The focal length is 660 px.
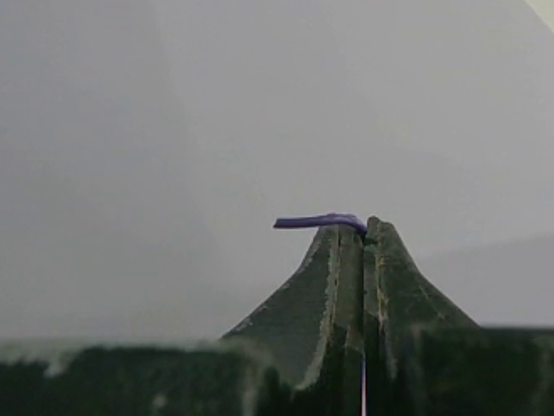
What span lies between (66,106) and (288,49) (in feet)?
0.82

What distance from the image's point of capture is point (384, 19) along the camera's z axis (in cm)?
76.8

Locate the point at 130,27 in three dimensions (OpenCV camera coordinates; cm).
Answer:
(-15.5, -19.3, 72.1)

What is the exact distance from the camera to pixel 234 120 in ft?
2.61

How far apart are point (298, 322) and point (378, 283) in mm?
19

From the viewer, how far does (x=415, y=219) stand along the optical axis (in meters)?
0.91

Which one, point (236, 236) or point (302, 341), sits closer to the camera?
point (302, 341)

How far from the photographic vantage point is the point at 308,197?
34.03 inches

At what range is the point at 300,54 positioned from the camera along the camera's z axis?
0.77 metres

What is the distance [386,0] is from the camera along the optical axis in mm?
757

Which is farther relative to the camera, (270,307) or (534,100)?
(534,100)

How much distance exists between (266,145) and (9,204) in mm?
294

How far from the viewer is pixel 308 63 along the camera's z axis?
0.78m

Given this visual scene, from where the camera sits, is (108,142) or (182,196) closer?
(108,142)

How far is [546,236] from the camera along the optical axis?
973 mm

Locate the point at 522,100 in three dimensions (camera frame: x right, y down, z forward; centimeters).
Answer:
(33.3, -14.6, 85.4)

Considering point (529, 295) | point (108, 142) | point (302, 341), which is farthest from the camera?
point (529, 295)

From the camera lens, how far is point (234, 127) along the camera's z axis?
0.80 metres

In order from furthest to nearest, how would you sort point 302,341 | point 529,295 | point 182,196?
1. point 529,295
2. point 182,196
3. point 302,341

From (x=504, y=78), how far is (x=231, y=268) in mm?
438

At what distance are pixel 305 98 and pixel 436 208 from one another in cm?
25.8

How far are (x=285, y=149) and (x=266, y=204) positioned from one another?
0.08 meters

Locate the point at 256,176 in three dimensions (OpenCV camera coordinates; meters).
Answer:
(-0.023, -0.041, 0.835)
